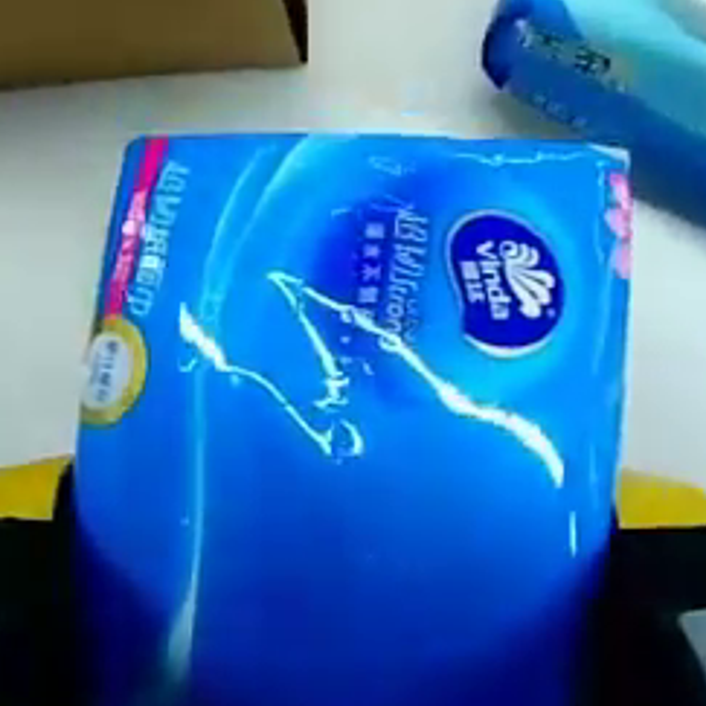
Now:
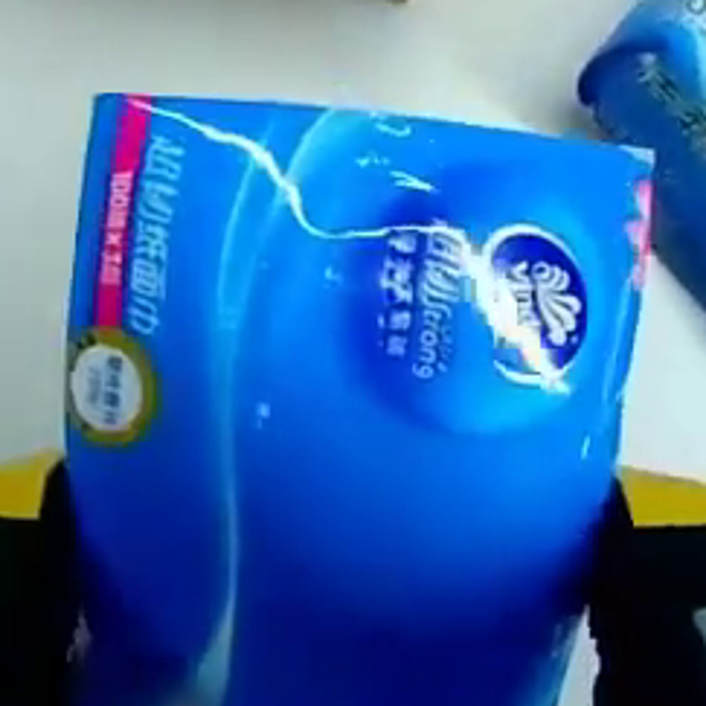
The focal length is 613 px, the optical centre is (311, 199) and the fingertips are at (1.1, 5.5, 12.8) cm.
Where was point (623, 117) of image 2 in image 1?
[534, 84]
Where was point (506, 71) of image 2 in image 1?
[413, 85]
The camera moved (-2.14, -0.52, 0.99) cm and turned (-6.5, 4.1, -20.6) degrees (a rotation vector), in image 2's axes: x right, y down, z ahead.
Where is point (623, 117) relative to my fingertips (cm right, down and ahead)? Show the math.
In image 1: (534, 84)
Lens distortion: too large to triangulate
Depth by eye ≈ 13.3 cm
Right of the camera ≈ 7.5 cm
Down from the camera ≈ -2.0 cm
From the fingertips = (right, down, depth) - fingertips = (7.5, -2.0, 13.3) - (1.1, 5.5, 12.8) = (6.4, -7.5, 0.5) cm
Between the fingers? no
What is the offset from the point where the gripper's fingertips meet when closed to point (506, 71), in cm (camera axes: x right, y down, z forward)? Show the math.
In image 1: (413, 85)
Lens distortion: small
Without the rotation = (413, 85) rotated by (6.5, -4.1, 20.6) degrees = (418, 51)
Shift in x = 418 - 506 = -88 px
Pixels from centre = 418 - 311 = 107 px
Depth = (focal length × move right - pixels from centre × move ahead) / shift = (613 × (-2.14) - 107 × 0.99) / (-88) = (-1311.82 - 105.93) / (-88) = -1417.75 / (-88) = 16.1 cm
Right of the camera ≈ 5.4 cm
Down from the camera ≈ -3.5 cm
From the fingertips = (right, down, depth) - fingertips = (5.4, -3.5, 16.1) - (1.1, 5.5, 12.8) = (4.3, -9.0, 3.3) cm
Between the fingers? no
